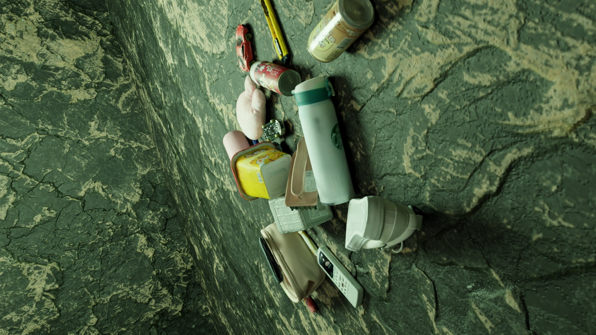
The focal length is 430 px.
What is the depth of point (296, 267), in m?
1.062
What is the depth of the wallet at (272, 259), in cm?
105.9
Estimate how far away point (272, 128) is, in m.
0.959
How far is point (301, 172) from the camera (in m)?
0.802
